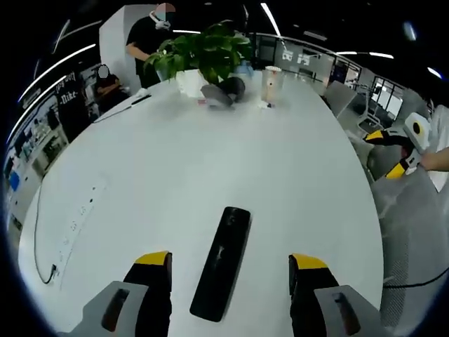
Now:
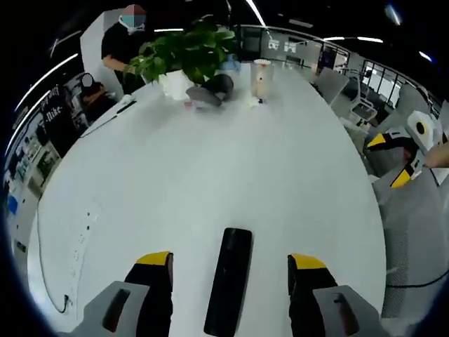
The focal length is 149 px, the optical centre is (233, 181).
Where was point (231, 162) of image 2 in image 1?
[237, 154]
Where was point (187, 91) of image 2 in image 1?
[202, 89]
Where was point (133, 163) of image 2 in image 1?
[144, 148]
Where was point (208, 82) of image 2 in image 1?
[222, 83]
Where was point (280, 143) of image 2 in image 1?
[284, 143]
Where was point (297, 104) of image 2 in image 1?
[303, 112]
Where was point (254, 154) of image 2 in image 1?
[259, 149]
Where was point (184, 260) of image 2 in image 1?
[181, 236]
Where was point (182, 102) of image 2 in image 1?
[195, 99]
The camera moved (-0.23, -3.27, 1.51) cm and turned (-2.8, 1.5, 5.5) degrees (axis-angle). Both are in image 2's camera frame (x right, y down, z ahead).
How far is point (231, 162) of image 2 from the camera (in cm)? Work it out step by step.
In image 1: (237, 154)
Lens distortion: small
Corrected for the turn = (237, 154) rotated by (2.8, -1.5, -5.5) degrees = (230, 146)
Shift in y = 146 - 162 = -16 px
Pixels from centre = 146 - 181 = -35 px
Depth = (focal length × move down - pixels from centre × move ahead) / shift = (149 × (-3.27) - (-35) × 1.51) / (-16) = (-487.23 - (-52.85)) / (-16) = -434.38 / (-16) = 27.1 cm
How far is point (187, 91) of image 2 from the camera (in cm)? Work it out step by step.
In image 1: (202, 89)
Lens distortion: too large to triangulate
Depth by eye ≈ 34.6 cm
